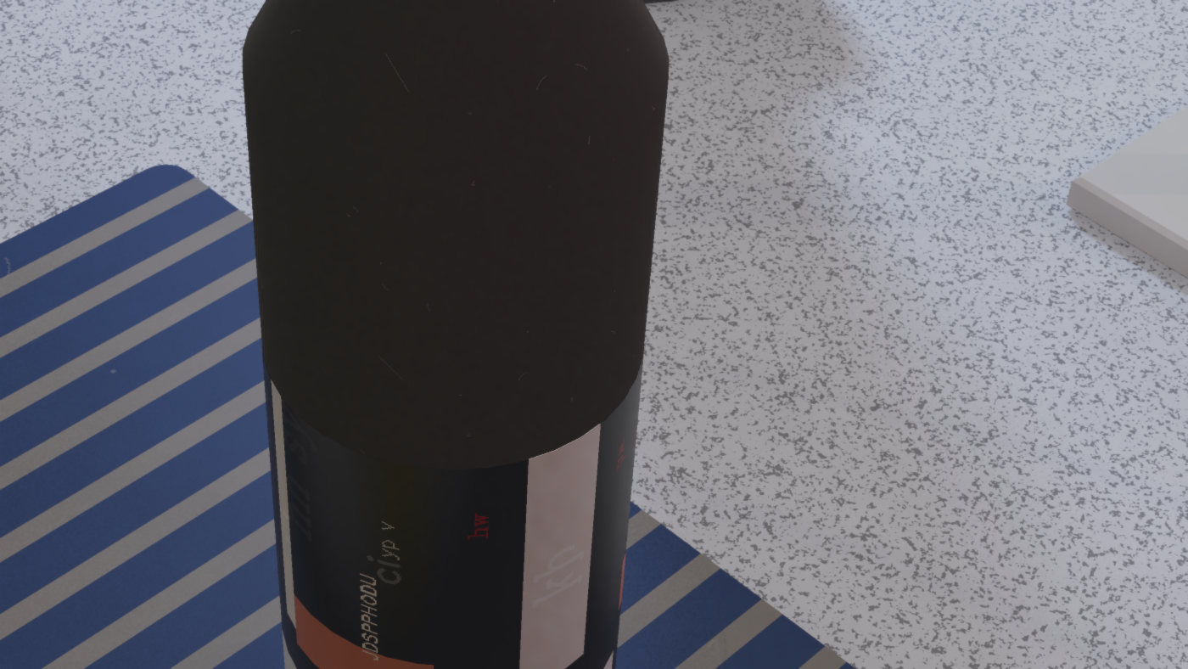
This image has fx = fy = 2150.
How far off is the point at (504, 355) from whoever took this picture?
0.444 m

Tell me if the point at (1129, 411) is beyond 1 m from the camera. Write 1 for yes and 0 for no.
0

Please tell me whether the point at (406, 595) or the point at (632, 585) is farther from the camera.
The point at (632, 585)

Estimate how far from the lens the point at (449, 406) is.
0.452 m

